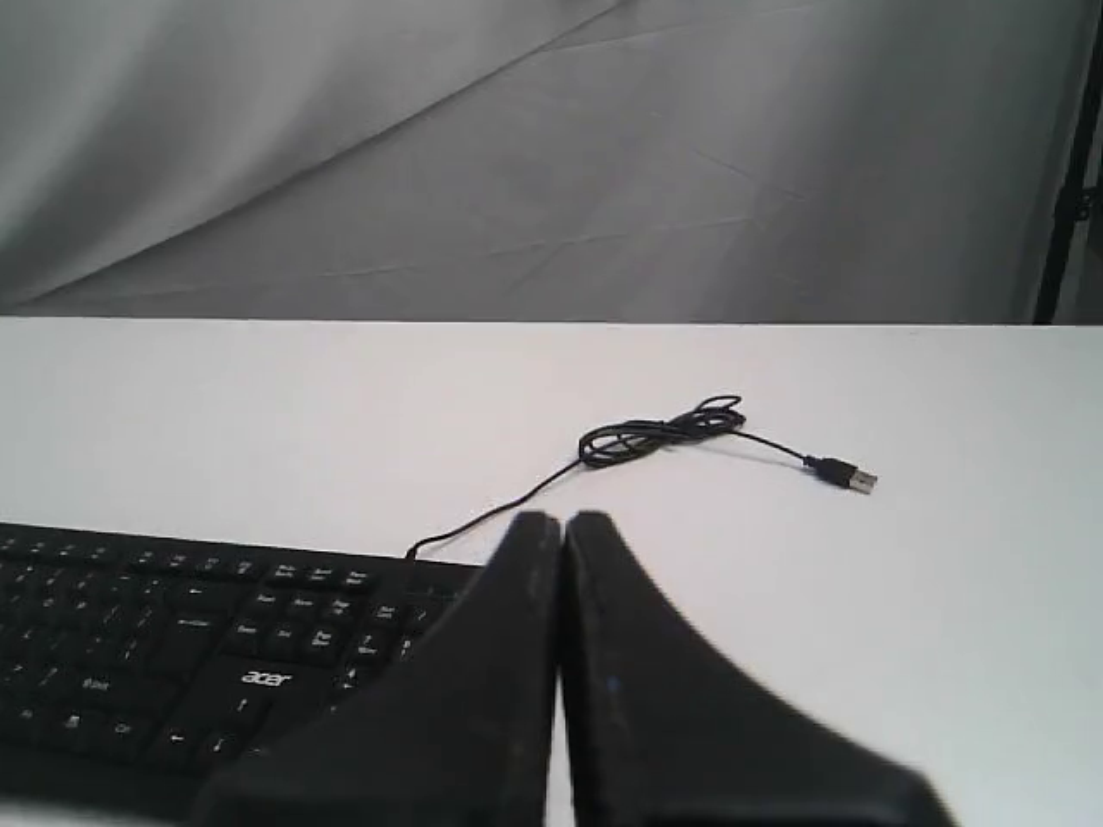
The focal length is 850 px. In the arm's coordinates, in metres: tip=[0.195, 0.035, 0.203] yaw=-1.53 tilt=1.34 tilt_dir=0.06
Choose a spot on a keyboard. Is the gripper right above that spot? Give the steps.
Keyboard: at (159, 655)
Where the gripper would land: below the image
Offset right in the image ≈ -0.194 m
Offset up in the image ≈ 0.174 m
Image right, in the arm's axes = (cos(yaw), sin(yaw)) = (cos(-1.53), sin(-1.53)) = (0.041, -0.999)
Image up, in the arm's axes = (-sin(yaw), cos(yaw)) = (0.999, 0.041)
Move = offset right * image right + offset up * image up = -0.194 * (0.041, -0.999) + 0.174 * (0.999, 0.041) = (0.166, 0.201) m
Goal = tip + move = (0.195, 0.035) + (0.166, 0.201) = (0.361, 0.236) m
Length of the move = sqrt(0.166^2 + 0.201^2) = 0.261 m
Lined up (within 0.02 m)? 0.261 >= 0.02, so no
